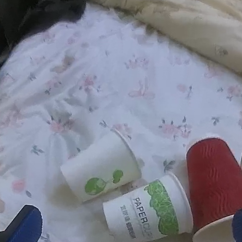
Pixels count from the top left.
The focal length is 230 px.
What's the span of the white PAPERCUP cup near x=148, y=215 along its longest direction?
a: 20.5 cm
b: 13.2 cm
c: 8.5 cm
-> c
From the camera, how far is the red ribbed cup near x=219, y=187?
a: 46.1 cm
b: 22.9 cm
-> b
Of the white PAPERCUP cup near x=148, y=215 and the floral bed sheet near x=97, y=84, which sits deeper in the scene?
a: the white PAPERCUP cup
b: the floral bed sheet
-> b
